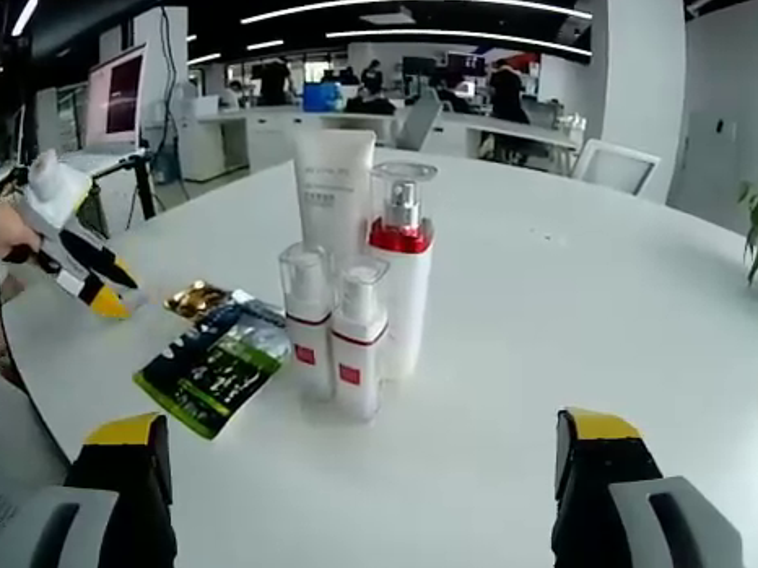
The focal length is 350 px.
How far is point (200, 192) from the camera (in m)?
3.127
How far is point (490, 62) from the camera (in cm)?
432.2
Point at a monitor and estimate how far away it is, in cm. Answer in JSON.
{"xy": [114, 82], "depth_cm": 57.2}
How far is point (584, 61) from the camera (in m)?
3.994
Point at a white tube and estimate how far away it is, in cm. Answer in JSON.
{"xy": [331, 158], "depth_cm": 21.5}
